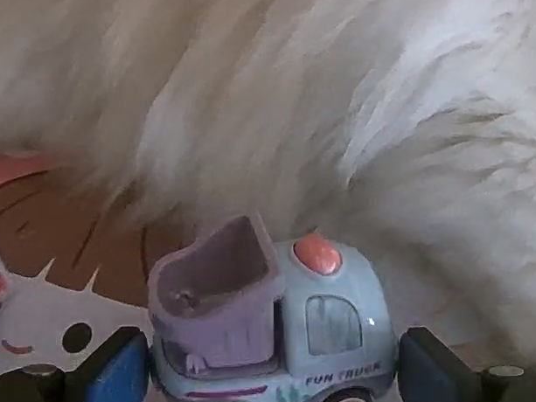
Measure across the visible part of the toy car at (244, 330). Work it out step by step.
Real size: about 4.7 cm
Endpoints: (152, 350), (385, 302)
Apparent size = sqrt((385 - 152)^2 + (350 - 302)^2) = 238 px
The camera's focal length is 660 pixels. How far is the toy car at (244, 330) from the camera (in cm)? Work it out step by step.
Depth = focal length * real size / apparent size = 660 * 4.7 / 238 = 13.0 cm
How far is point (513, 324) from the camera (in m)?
0.153
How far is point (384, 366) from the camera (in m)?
0.123
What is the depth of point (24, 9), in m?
0.197
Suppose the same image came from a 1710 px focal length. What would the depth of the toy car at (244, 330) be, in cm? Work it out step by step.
Depth = focal length * real size / apparent size = 1710 * 4.7 / 238 = 33.8 cm
